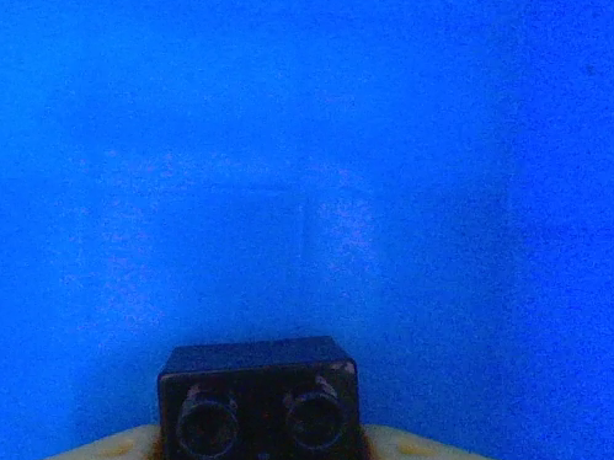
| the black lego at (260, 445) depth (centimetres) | 7.8 |
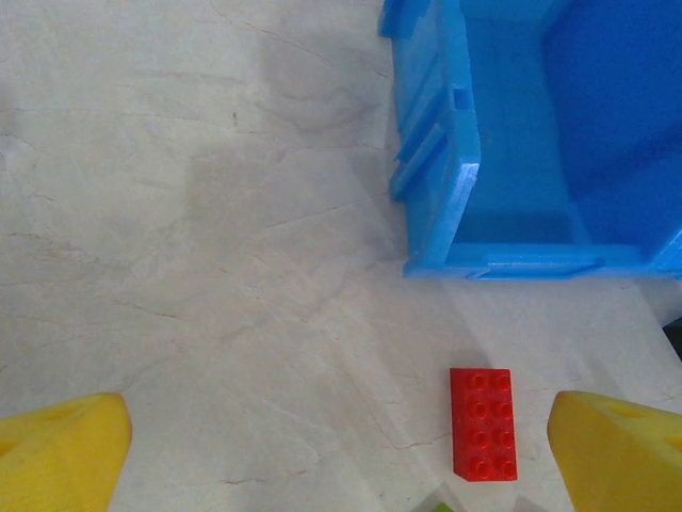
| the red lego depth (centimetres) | 24.6 |
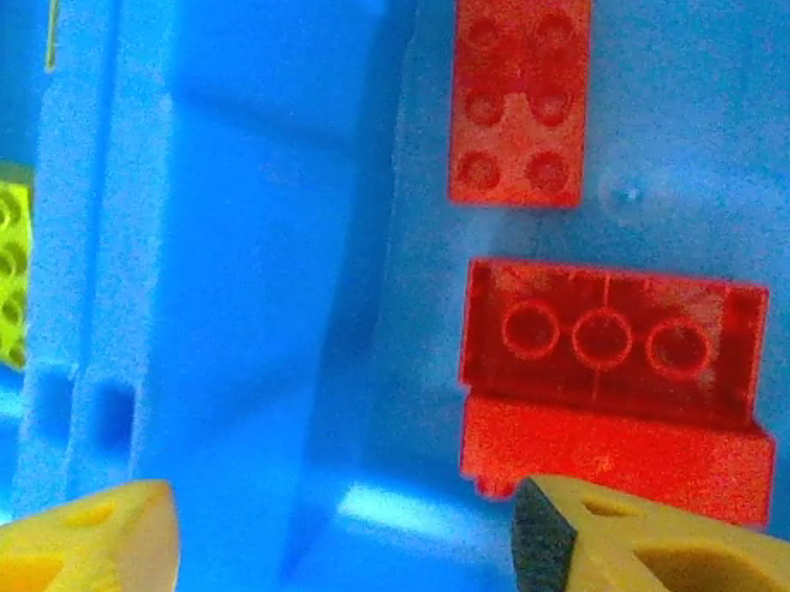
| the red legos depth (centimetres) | 16.3 |
